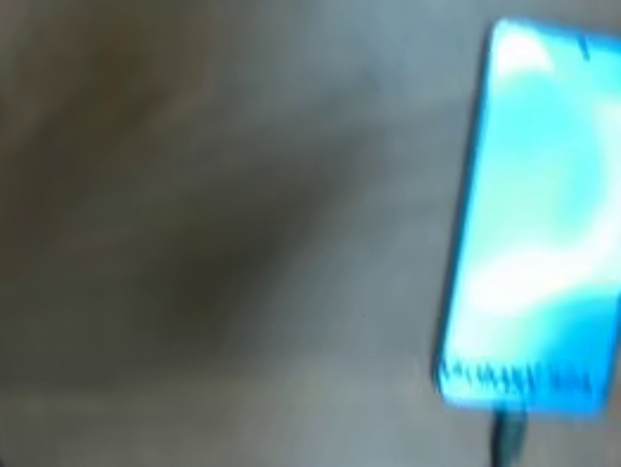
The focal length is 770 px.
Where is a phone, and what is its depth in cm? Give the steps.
Location: (572, 81)
Opposite edges: (520, 411), (583, 32)
Size in the image = √((583 - 520)² + (411 - 32)²) = 384 px
Real size ≈ 16.0 cm
Depth = focal length × real size / size in the image = 770 × 16.0 / 384 = 32.1 cm
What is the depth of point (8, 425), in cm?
31.3
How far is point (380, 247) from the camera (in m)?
0.32
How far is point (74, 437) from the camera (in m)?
0.32
